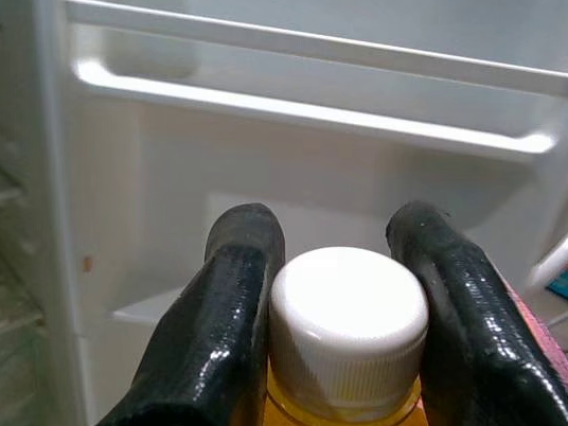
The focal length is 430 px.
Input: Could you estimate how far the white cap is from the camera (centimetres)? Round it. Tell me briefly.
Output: Around 7 centimeters.
